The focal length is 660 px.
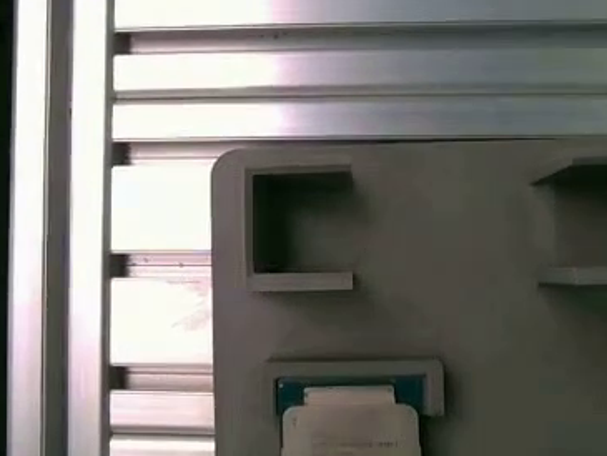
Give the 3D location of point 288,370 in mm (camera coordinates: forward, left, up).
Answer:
(209, 5, -45)

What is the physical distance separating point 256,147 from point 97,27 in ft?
0.239

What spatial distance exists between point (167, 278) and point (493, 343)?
114 mm

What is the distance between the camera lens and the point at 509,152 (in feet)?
0.724

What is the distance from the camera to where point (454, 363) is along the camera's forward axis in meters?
0.218

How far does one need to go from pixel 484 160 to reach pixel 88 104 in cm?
14.0

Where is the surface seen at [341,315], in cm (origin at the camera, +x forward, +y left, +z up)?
(22.1, -1.3, -2.9)

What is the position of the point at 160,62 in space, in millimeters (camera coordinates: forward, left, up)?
(238, 51, 59)

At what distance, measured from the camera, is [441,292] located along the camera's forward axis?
0.721 ft

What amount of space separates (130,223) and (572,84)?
162 mm

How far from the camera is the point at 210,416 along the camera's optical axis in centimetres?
22.8

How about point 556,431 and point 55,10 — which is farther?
point 55,10

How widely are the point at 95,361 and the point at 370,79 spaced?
0.139 m

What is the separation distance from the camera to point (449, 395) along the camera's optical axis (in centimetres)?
21.8

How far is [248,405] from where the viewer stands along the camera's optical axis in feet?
0.723

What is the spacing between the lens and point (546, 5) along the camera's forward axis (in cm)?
22.9

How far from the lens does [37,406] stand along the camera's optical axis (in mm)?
231

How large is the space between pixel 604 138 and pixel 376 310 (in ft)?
0.318

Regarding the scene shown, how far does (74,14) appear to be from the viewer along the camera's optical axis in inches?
9.44
